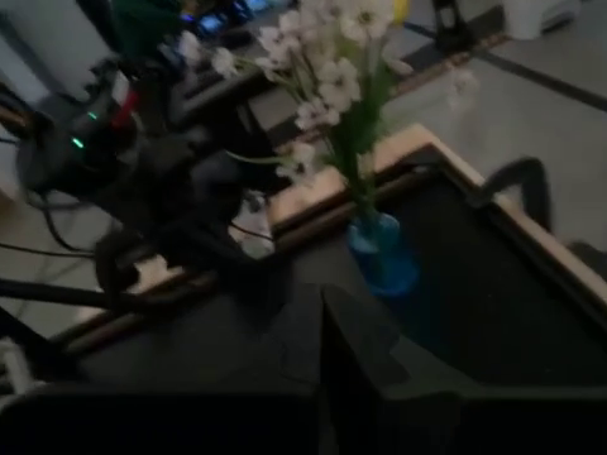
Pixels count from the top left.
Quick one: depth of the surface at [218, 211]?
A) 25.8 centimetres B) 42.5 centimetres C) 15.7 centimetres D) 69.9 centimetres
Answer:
B) 42.5 centimetres
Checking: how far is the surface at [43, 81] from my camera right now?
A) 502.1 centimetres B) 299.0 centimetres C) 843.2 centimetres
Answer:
A) 502.1 centimetres
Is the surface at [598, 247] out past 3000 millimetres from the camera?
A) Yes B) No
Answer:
B) No
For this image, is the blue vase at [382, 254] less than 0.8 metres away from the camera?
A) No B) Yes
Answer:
B) Yes
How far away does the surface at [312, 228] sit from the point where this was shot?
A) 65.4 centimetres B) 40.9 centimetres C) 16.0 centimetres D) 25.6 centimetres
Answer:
A) 65.4 centimetres
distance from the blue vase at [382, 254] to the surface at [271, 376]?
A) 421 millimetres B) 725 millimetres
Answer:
A) 421 millimetres
